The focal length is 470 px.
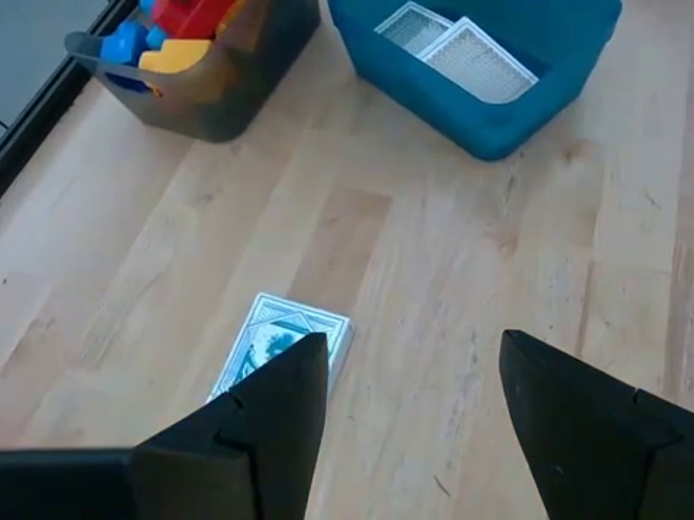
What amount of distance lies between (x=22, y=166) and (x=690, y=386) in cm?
55.0

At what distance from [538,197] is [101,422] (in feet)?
1.086

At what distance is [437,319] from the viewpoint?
0.971ft

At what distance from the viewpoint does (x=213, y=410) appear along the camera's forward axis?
0.226ft

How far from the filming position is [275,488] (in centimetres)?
6.9

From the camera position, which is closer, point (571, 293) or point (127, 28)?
point (571, 293)

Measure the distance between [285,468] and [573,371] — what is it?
0.051 meters

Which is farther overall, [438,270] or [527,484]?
[438,270]

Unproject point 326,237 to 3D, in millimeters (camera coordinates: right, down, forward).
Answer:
(-15, -16, 342)

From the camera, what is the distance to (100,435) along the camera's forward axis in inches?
12.10

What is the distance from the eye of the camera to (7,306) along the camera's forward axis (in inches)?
14.65

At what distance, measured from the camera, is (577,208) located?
1.018ft

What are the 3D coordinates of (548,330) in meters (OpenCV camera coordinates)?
(0.123, 0.043, 0.278)

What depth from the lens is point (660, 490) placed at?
0.177 ft

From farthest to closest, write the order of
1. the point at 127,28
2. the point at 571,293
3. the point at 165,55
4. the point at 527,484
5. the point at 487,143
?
the point at 127,28 > the point at 165,55 > the point at 487,143 > the point at 571,293 > the point at 527,484

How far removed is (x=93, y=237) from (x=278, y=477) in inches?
14.81

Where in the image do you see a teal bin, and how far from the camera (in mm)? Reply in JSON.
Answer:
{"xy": [508, 123], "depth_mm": 297}

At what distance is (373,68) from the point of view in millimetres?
373
